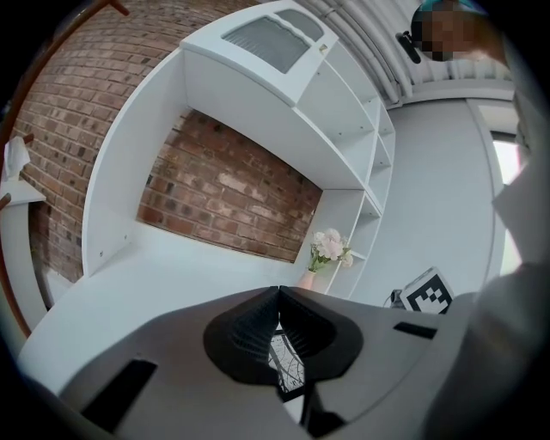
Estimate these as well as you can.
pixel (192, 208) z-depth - 45.5 cm
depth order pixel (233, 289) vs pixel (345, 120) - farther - pixel (345, 120)
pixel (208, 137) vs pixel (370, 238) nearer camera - pixel (208, 137)
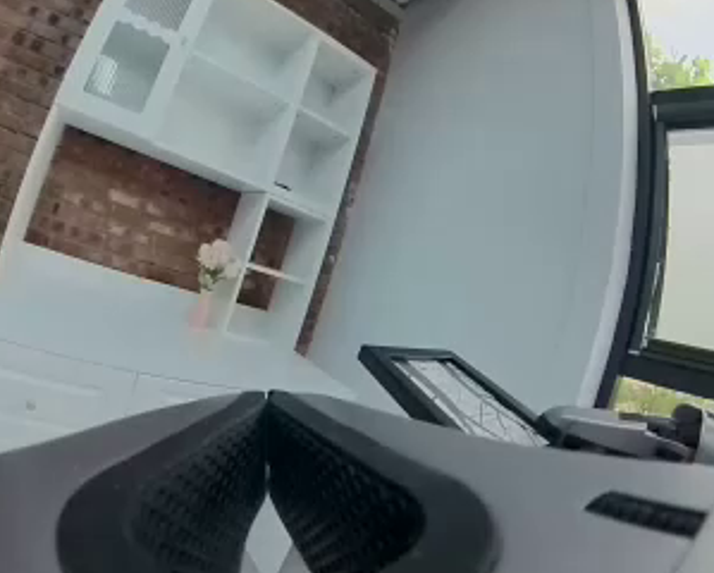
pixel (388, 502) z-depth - 7.3 cm
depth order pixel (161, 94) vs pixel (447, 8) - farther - pixel (447, 8)
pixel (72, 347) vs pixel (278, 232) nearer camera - pixel (72, 347)
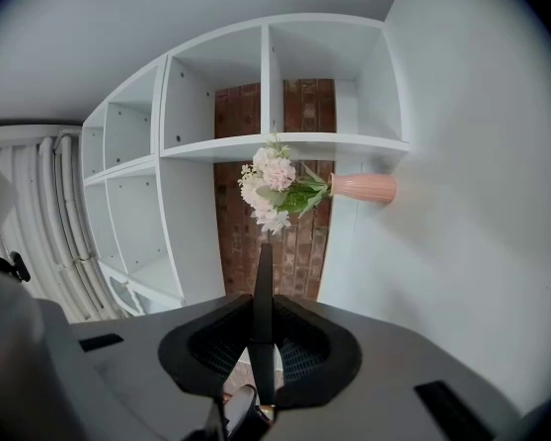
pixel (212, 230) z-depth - 54.2 cm
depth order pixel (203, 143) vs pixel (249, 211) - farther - pixel (249, 211)
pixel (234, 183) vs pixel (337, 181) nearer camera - pixel (337, 181)
